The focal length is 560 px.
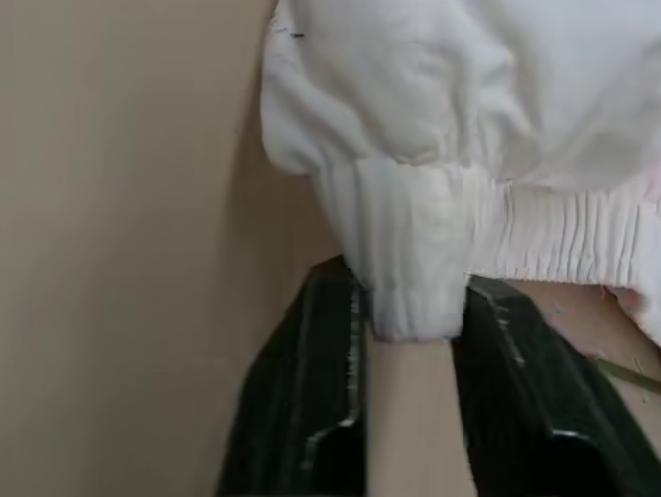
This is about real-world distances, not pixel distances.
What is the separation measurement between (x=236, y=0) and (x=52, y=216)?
0.159 feet

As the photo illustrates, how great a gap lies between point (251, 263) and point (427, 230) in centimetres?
4.3

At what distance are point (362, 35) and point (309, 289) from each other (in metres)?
0.035

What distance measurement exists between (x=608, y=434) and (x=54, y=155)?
9.2 cm

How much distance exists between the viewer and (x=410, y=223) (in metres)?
0.078

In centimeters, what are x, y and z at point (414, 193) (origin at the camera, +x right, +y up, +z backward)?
(1.2, 0.8, -7.9)

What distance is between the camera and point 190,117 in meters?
0.100

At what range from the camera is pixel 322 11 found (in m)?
0.078

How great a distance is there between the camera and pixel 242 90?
98 millimetres

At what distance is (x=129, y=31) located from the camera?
9.6 cm

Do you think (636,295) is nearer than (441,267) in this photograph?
No

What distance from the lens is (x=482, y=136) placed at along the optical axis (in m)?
0.083

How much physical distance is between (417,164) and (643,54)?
4.1cm

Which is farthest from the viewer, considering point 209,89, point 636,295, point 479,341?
point 636,295

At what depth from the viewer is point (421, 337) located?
7.9 centimetres

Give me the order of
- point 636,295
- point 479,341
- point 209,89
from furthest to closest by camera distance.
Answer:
1. point 636,295
2. point 209,89
3. point 479,341

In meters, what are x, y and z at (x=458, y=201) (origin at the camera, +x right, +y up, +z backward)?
(0.019, 0.007, -0.080)

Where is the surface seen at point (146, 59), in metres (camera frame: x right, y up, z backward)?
(-0.031, 0.033, -0.097)

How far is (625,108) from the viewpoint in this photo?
8.6cm

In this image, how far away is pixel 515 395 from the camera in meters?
0.064

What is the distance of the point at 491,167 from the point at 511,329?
28 mm

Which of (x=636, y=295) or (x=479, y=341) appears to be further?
(x=636, y=295)

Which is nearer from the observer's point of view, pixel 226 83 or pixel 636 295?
pixel 226 83
